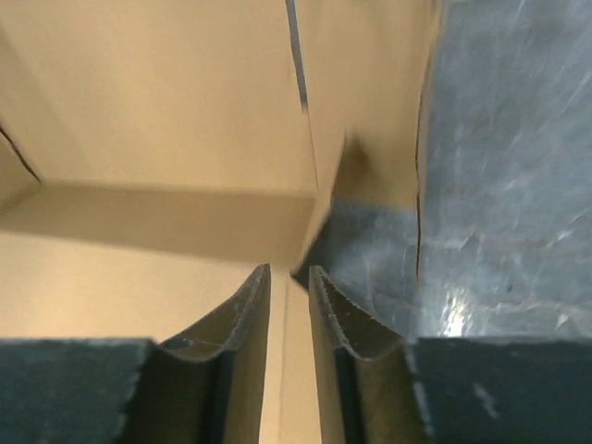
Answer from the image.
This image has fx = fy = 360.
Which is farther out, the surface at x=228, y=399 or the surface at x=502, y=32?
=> surface at x=502, y=32
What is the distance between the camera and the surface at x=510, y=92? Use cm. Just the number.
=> 21.2
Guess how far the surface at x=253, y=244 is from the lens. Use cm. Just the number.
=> 24.1
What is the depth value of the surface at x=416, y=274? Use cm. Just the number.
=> 21.8
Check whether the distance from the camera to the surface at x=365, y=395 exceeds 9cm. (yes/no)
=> No
